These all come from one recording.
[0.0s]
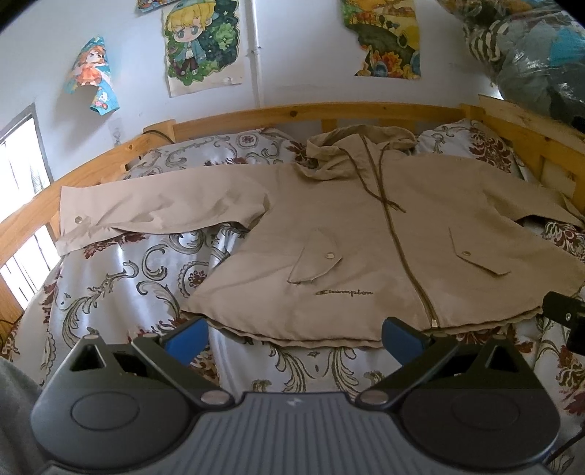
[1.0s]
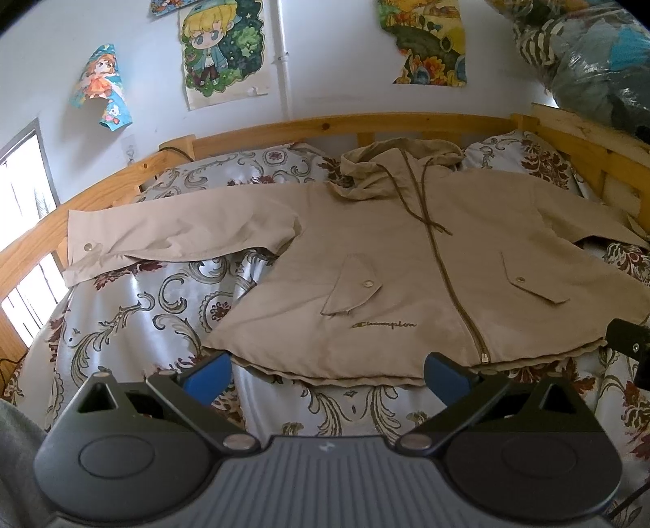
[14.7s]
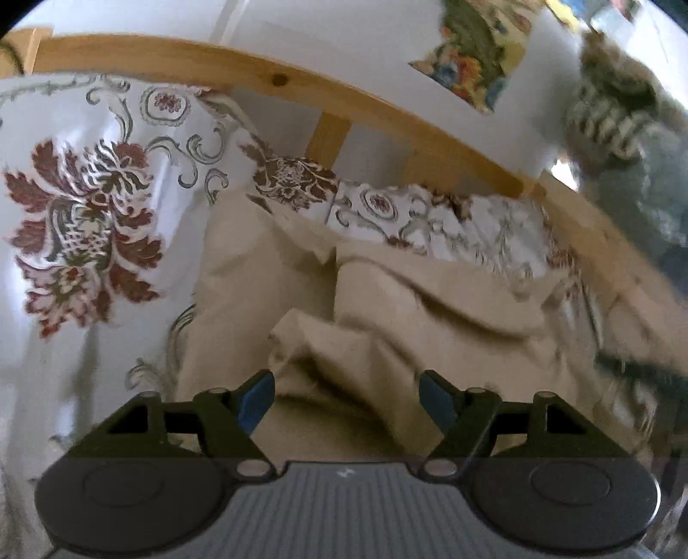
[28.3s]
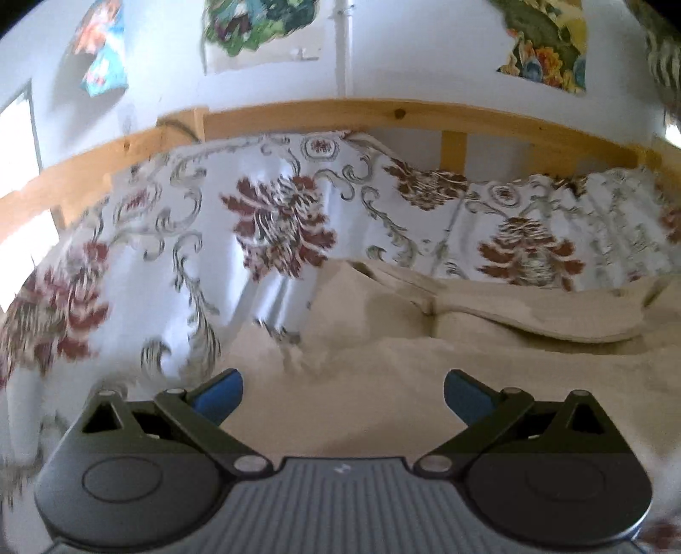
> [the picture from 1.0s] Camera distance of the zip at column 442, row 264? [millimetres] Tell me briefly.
Approximately 465 millimetres.
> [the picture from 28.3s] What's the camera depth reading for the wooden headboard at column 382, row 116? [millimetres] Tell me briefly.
506 millimetres or so.
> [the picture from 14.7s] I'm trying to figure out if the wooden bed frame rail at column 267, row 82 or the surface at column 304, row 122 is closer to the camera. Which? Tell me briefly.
The wooden bed frame rail at column 267, row 82, I think.
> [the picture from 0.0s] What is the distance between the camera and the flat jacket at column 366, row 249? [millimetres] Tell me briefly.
That's 453 millimetres.
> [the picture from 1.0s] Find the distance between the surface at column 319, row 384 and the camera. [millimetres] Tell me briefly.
Its depth is about 288 millimetres.
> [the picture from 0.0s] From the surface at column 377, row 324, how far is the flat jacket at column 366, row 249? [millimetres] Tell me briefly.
My estimate is 180 millimetres.
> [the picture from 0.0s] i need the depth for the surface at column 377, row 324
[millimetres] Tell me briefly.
Around 300 millimetres.
